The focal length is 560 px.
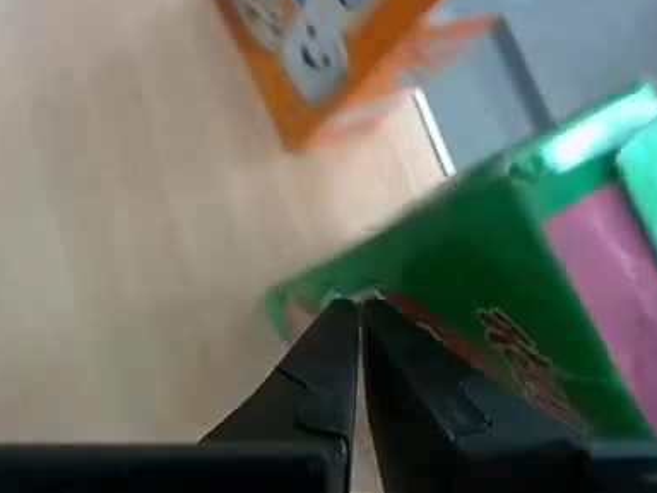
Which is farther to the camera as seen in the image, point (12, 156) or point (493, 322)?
point (12, 156)

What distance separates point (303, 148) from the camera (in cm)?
19.2

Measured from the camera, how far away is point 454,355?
0.080m

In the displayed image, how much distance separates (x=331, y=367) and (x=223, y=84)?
0.143 metres

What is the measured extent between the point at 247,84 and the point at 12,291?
10.2cm

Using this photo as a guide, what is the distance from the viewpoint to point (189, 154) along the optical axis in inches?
7.16

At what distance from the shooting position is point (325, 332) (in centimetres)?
8.9

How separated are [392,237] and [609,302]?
0.037 m

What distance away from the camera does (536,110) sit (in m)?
1.492

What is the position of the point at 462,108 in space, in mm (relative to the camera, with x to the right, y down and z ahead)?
(337, -346, 1396)

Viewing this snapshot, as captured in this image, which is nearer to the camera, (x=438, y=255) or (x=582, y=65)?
(x=438, y=255)

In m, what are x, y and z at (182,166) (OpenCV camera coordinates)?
(-0.048, -0.026, 0.180)

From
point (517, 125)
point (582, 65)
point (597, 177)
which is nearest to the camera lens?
point (597, 177)

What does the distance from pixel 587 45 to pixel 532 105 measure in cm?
34.0

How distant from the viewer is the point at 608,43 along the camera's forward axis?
1.676 meters

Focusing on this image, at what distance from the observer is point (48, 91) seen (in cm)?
17.0

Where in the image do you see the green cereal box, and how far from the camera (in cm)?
[577,274], 7.4 cm

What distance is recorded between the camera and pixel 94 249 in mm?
164
